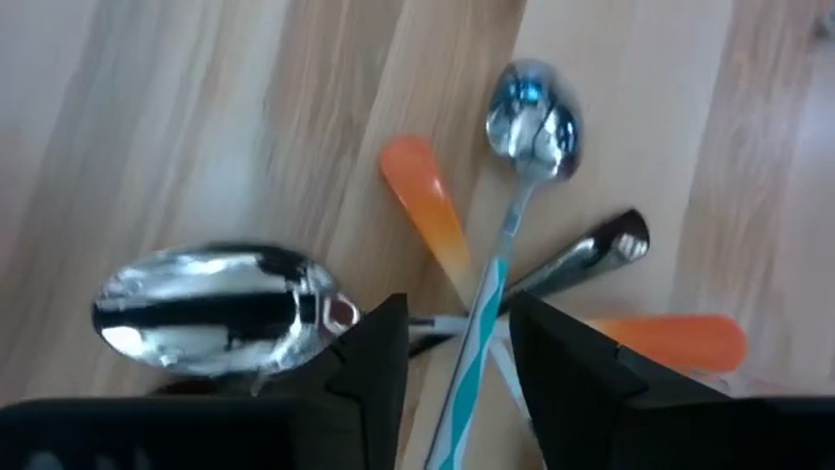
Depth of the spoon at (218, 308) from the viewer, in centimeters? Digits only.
11.7
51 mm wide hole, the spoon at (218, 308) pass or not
yes
